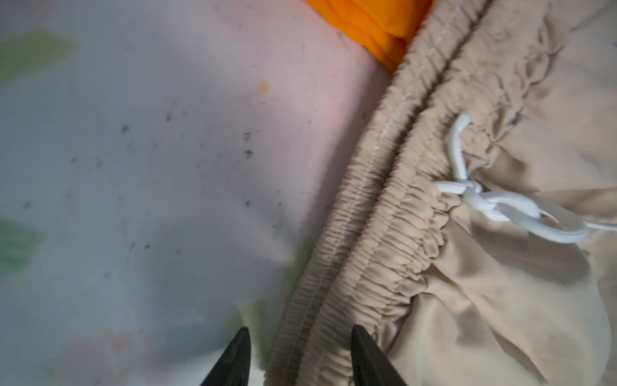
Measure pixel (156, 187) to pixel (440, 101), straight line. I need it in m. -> ~0.116 metres
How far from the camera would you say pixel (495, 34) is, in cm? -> The depth is 9.0 centimetres.
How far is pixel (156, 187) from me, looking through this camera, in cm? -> Looks like 7.7 centimetres.
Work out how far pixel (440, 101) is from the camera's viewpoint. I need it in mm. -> I'd estimate 91 millimetres.
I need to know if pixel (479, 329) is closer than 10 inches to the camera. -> yes
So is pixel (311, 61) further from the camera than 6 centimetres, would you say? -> yes
